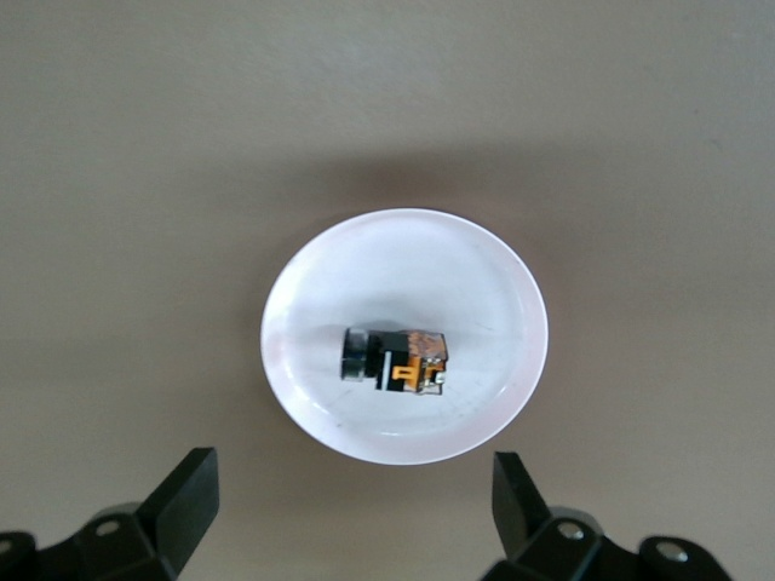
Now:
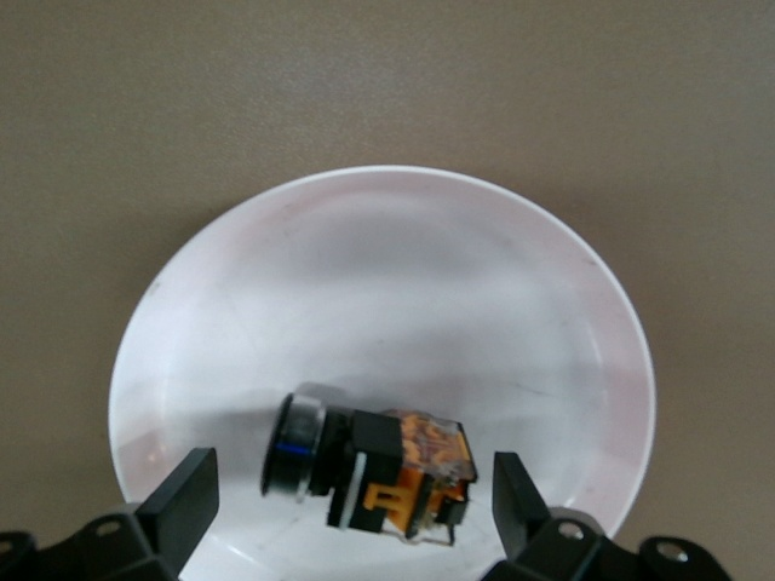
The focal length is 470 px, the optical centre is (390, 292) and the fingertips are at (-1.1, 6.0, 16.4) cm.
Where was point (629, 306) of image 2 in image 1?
[535, 285]
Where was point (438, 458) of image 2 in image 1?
[429, 351]
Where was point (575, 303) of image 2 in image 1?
[510, 281]
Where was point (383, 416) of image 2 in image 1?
[398, 334]
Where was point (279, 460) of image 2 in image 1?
[348, 362]
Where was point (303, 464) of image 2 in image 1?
[360, 362]
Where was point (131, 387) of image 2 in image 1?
[272, 316]
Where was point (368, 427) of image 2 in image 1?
[391, 340]
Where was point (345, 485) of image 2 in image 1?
[381, 368]
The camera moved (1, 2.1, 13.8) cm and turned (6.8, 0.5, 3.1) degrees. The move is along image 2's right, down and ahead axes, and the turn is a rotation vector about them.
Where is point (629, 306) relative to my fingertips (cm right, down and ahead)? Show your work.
Match in image 1: (535, 285)
Lens distortion: small
With the camera's turn undone = (535, 285) rotated by (-6.8, -0.5, -3.1) degrees = (532, 333)
Parallax in x = 532 - 629 = -97 px
Pixels from centre = 532 - 390 = 142 px
Depth = (focal length * move right - pixels from centre * move ahead) / parallax = (470 * 1 - 142 * 13.8) / (-97) = (470 - 1959.6) / (-97) = -1489.6 / (-97) = 15.4 cm
Right of the camera = (x - centre x) * depth / focal length = (629 - 390) * 15.4 / 470 = 7.8 cm
Down from the camera = (y - centre y) * depth / focal length = (306 - 292) * 15.4 / 470 = 0.5 cm
From the fingertips = (right, down, depth) - fingertips = (7.8, 0.5, 15.4) - (-1.1, 6.0, 16.4) = (8.9, -5.5, -1.0) cm
Is that point where the fingertips would close? no
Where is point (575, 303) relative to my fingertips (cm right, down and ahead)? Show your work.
Match in image 1: (510, 281)
Lens distortion: small
With the camera's turn undone = (510, 281) rotated by (-6.8, -0.5, -3.1) degrees = (507, 330)
Parallax in x = 507 - 575 = -68 px
Pixels from centre = 507 - 390 = 117 px
Depth = (focal length * move right - pixels from centre * move ahead) / parallax = (470 * 1 - 117 * 13.8) / (-68) = (470 - 1614.6) / (-68) = -1144.6 / (-68) = 16.8 cm
Right of the camera = (x - centre x) * depth / focal length = (575 - 390) * 16.8 / 470 = 6.6 cm
Down from the camera = (y - centre y) * depth / focal length = (303 - 292) * 16.8 / 470 = 0.4 cm
From the fingertips = (right, down, depth) - fingertips = (6.6, 0.4, 16.8) - (-1.1, 6.0, 16.4) = (7.7, -5.6, 0.4) cm
Is that point where the fingertips would close? no
